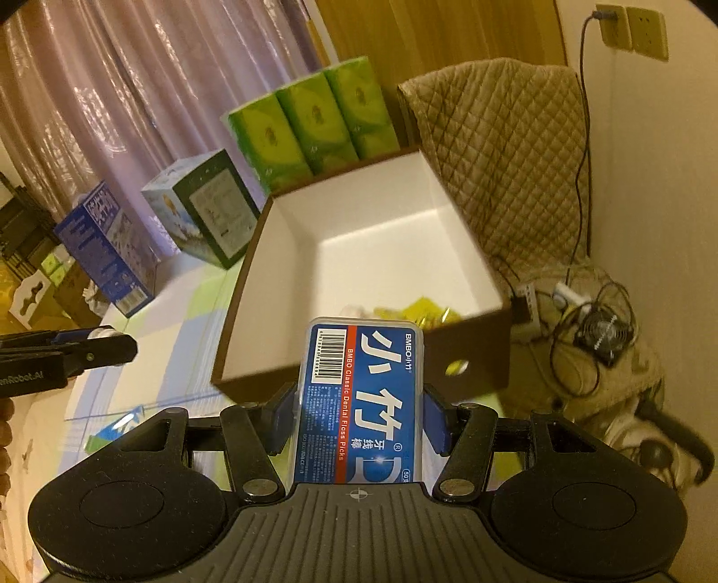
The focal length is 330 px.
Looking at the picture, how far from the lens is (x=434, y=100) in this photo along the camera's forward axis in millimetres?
530

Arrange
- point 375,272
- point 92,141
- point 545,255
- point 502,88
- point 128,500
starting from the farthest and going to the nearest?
point 92,141, point 545,255, point 502,88, point 375,272, point 128,500

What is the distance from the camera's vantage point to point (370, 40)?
0.484 metres

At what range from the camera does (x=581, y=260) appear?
748mm

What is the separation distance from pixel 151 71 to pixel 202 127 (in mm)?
399

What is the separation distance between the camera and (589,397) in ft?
1.740

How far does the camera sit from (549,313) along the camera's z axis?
683mm

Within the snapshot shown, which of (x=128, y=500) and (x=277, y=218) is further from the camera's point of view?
(x=277, y=218)

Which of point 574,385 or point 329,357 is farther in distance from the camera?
point 574,385

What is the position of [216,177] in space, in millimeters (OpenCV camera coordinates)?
(-257, -243, 540)

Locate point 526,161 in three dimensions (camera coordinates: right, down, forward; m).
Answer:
(0.365, -0.326, 0.615)

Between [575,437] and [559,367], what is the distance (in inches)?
25.11

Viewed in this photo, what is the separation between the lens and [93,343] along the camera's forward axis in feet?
0.546

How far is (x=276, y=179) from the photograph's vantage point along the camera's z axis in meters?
0.509

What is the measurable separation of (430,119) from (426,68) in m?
0.122

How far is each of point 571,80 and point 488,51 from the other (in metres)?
0.198

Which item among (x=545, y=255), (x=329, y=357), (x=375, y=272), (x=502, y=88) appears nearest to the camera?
(x=329, y=357)

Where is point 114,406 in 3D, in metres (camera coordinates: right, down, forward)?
(-0.439, 0.172, 0.473)

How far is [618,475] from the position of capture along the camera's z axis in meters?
0.050

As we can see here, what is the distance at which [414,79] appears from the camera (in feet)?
1.702

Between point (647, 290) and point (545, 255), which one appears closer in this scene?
point (647, 290)

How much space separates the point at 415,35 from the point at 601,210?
584 mm

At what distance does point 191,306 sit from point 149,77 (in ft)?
4.172
